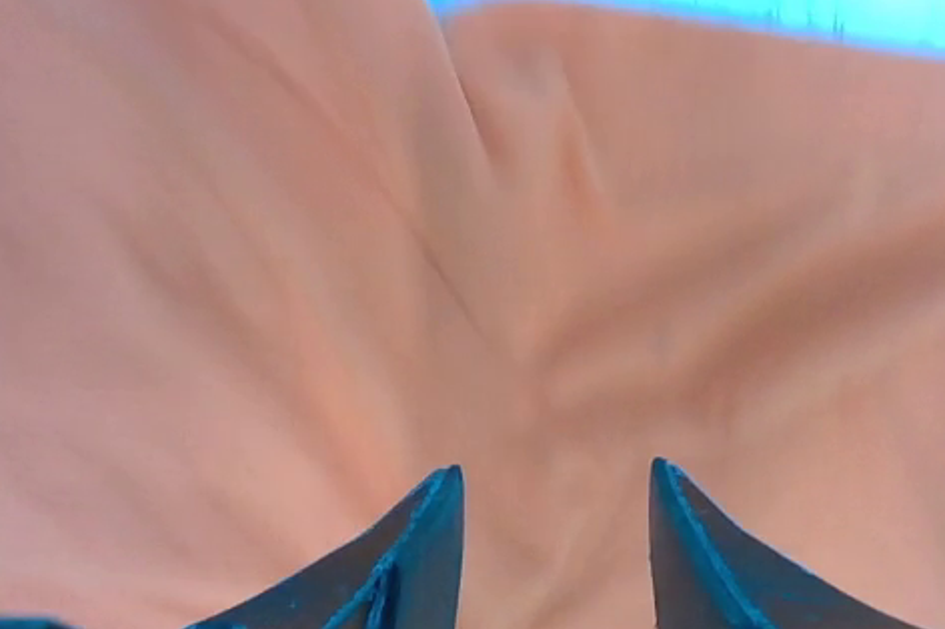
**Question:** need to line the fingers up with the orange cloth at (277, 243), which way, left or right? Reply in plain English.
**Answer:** Confirmed: left.

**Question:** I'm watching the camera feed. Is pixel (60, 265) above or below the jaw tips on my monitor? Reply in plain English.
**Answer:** Pixel (60, 265) appears above the jaw tips in the picture.

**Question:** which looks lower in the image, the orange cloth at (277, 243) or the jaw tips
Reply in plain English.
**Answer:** The jaw tips are lower in the image.

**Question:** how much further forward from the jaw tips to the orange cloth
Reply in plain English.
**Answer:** Something like 8.5cm.

